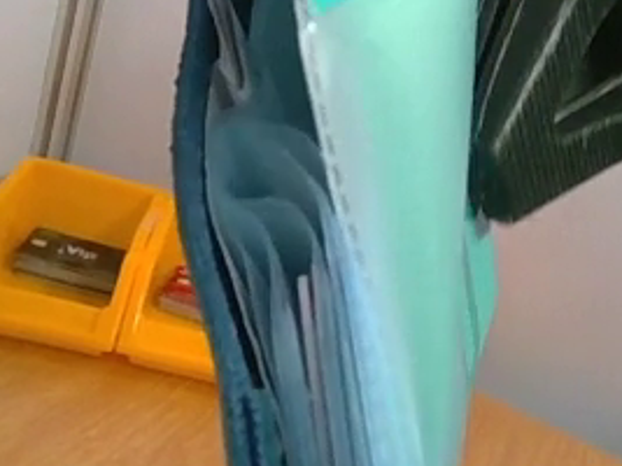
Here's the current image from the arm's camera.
**Question:** Is the spot at pixel (133, 99) nearer to the camera than the spot at pixel (520, 413), or the other way round?
**Answer:** The spot at pixel (520, 413)

**Question:** I'd like the distance from the camera to the wallet at (231, 362). Give it in centimetres.
**Answer:** 6.8cm

**Question:** How far back from the lens is the spot at pixel (618, 334) in centimetres?
**Answer:** 78.3cm

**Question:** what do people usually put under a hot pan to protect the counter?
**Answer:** a trivet

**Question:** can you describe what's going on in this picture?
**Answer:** a teal and mint green wallet-like item is held up close to the camera, with its inner sleeves showing, and a dark ribbed gripper finger is on the right. behind it, yellow bins with cards in them sit on a wooden surface against a pale wall.

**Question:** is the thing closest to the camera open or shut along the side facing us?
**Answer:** partly open

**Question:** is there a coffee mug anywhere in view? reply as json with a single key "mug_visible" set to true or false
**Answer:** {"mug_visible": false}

**Question:** what is distance of the spot at pixel (54, 208) to the camera
Give it in centimetres.
**Answer:** 79.1cm

